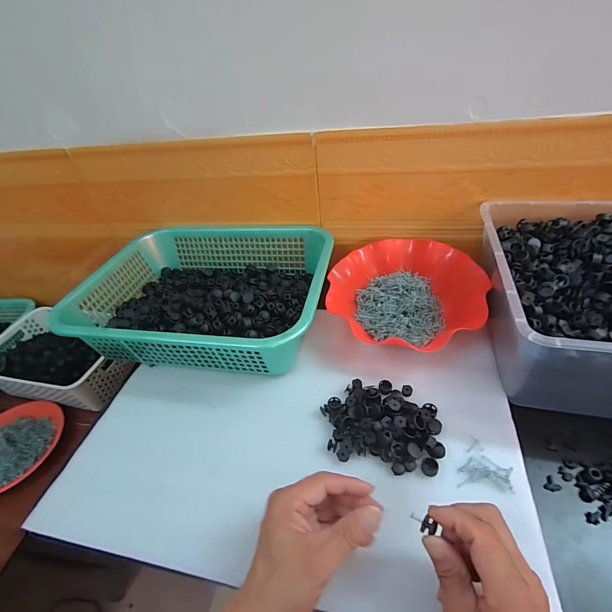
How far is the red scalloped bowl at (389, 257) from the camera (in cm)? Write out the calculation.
Edge pixels: (325, 296), (487, 295)
Physical span ≈ 25.2 cm
Span in the image = √((487 - 325)² + (296 - 295)²) = 162 px
Focal length ≈ 330 px
Distance = focal length · physical span / span in the image = 330 · 25.2 / 162 = 51.3 cm
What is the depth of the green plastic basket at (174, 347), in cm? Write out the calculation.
Edge pixels: (51, 311), (316, 311)
Physical span ≈ 44.1 cm
Span in the image = 316 - 51 = 265 px
Distance = focal length · physical span / span in the image = 330 · 44.1 / 265 = 54.9 cm
